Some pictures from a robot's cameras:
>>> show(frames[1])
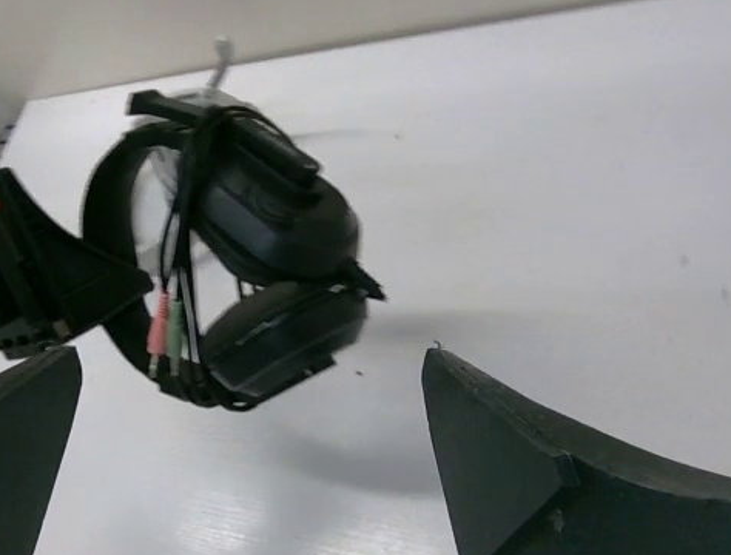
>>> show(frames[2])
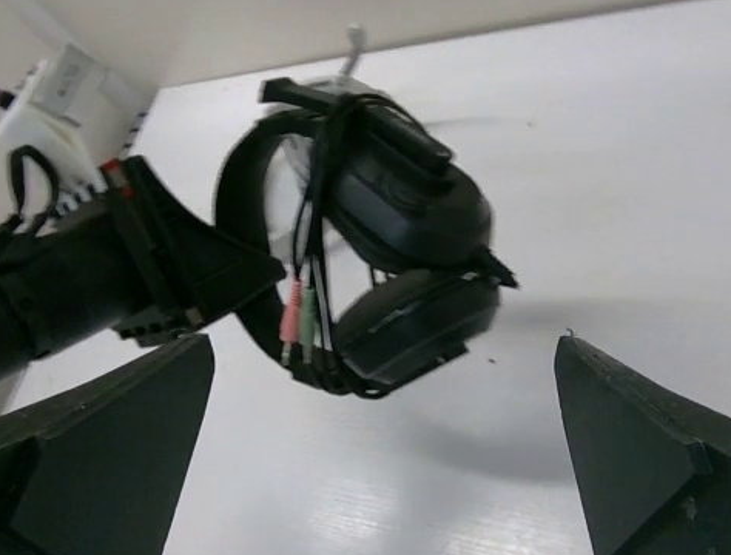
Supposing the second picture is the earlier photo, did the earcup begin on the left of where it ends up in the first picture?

no

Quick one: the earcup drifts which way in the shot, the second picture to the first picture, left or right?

left

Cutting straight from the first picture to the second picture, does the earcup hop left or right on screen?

right

